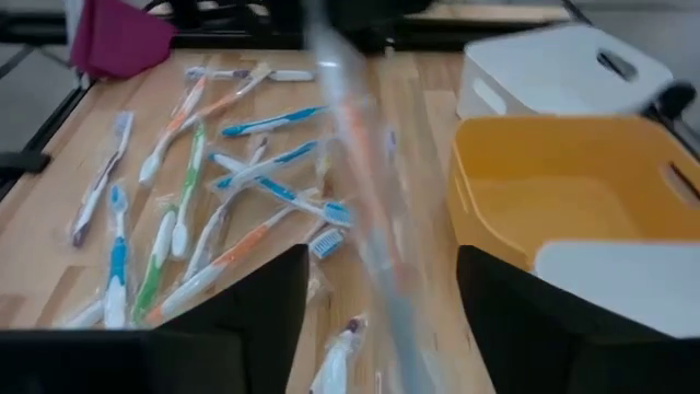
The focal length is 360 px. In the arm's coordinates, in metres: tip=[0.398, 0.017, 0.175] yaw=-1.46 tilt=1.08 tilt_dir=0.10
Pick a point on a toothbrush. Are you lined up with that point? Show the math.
Toothbrush: at (125, 118)
Where the gripper would land, going straight down: below the image
Error right in the image ≈ -0.279 m
Error up in the image ≈ 0.296 m
Image right, in the arm's axes = (cos(yaw), sin(yaw)) = (cos(-1.46), sin(-1.46)) = (0.111, -0.994)
Image up, in the arm's axes = (-sin(yaw), cos(yaw)) = (0.994, 0.111)
Move = error right · image right + error up · image up = -0.279 · (0.111, -0.994) + 0.296 · (0.994, 0.111) = (0.263, 0.310) m
New position = tip + move = (0.398, 0.017) + (0.263, 0.310) = (0.661, 0.327) m
Length of the move = √(0.263² + 0.310²) = 0.407 m
Lined up (within 0.02 m)? 0.407 ≥ 0.02, so no
